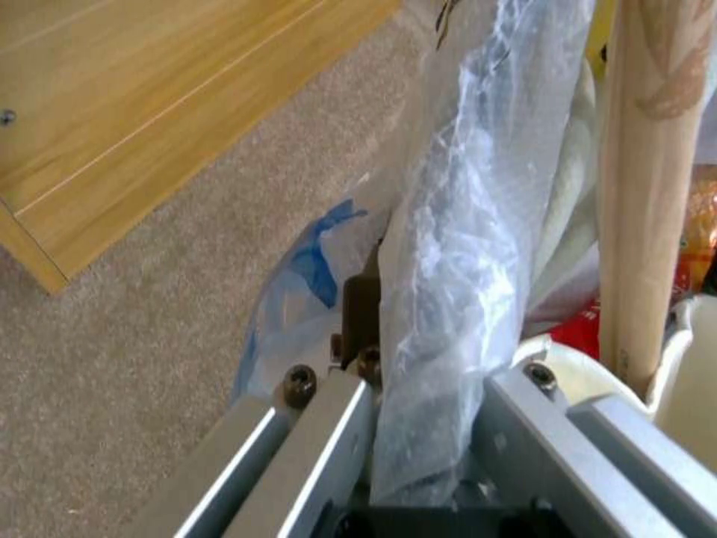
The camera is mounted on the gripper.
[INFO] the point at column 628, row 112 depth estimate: 3.1 inches
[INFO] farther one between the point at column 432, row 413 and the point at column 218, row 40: The point at column 218, row 40
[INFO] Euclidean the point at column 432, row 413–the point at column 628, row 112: 2.6 inches
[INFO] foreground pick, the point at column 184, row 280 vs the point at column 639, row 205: The point at column 639, row 205
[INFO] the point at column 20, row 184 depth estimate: 12.1 inches
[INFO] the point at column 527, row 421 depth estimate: 3.1 inches
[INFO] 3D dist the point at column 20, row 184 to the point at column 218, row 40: 8.8 inches
